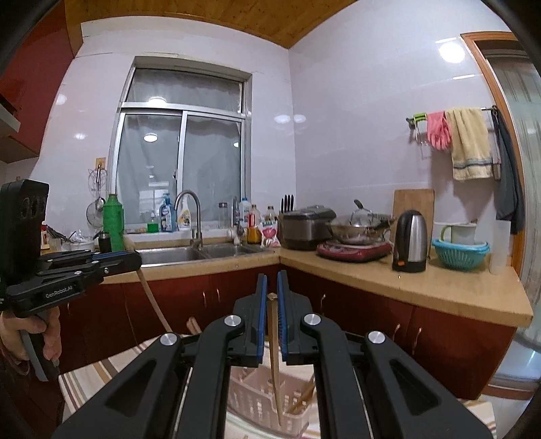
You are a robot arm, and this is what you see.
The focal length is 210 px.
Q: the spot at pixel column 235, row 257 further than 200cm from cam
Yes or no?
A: no
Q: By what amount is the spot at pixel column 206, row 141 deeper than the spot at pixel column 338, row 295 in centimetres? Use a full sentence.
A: Relative to the camera, the spot at pixel column 206, row 141 is deeper than the spot at pixel column 338, row 295 by 83.9cm.
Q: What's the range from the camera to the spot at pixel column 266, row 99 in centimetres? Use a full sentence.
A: Seen from the camera, the spot at pixel column 266, row 99 lies at a depth of 163.8cm.
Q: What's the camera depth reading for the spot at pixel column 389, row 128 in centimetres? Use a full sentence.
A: The range from the camera to the spot at pixel column 389, row 128 is 101.8cm.
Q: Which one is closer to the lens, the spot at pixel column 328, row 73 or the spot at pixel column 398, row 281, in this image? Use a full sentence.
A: Looking at the spot at pixel column 328, row 73 and the spot at pixel column 398, row 281, the camera sits closer to the spot at pixel column 398, row 281.
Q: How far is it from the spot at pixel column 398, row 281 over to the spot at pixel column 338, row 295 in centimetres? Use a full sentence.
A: The Euclidean distance from the spot at pixel column 398, row 281 to the spot at pixel column 338, row 295 measures 25.0cm.
